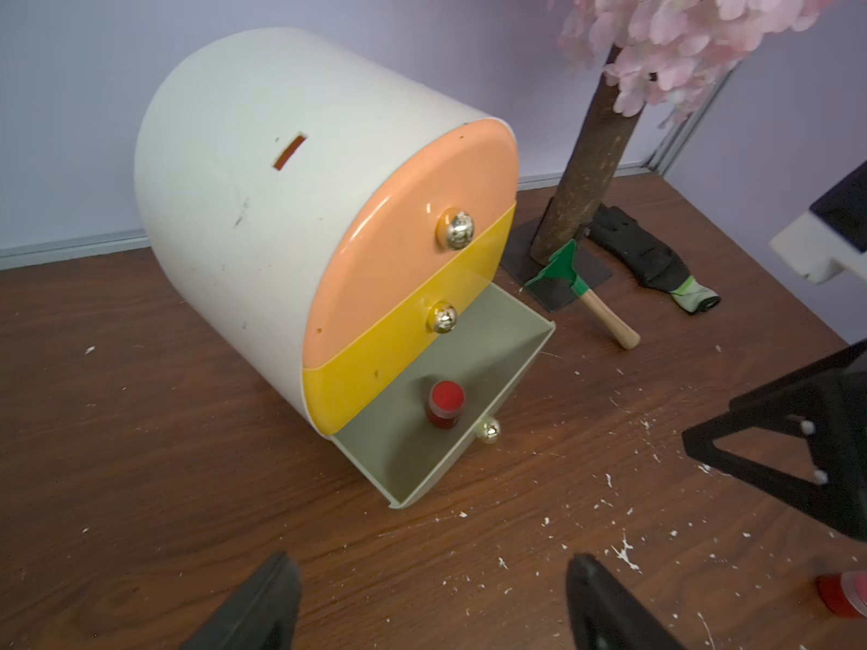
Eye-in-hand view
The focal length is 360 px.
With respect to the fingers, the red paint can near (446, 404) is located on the right.
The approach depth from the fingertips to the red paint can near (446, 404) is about 217mm.
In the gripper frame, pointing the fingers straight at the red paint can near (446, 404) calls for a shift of 18mm to the right and 102mm down.
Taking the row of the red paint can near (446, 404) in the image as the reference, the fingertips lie below it.
